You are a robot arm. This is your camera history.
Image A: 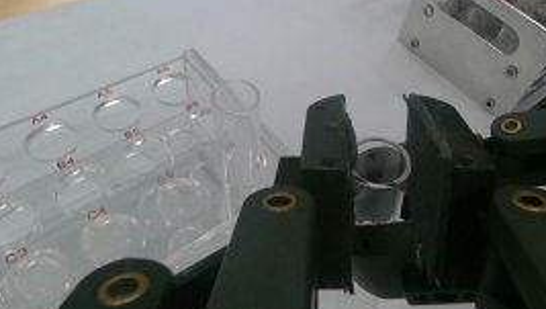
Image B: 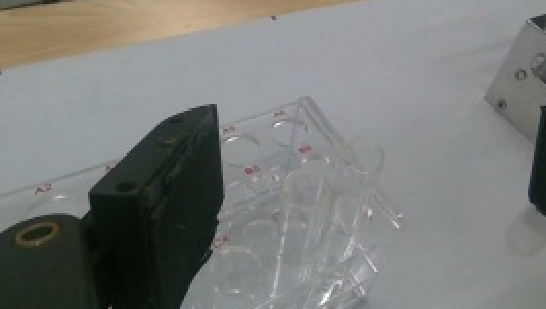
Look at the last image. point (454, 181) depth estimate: 0.275 m
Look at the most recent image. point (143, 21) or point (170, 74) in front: point (170, 74)
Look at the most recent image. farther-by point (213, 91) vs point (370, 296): 0.087 m
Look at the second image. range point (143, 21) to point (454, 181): 0.288 m
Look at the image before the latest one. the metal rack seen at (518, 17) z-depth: 0.240 m
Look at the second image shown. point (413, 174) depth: 0.277 m
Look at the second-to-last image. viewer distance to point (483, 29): 0.267 m
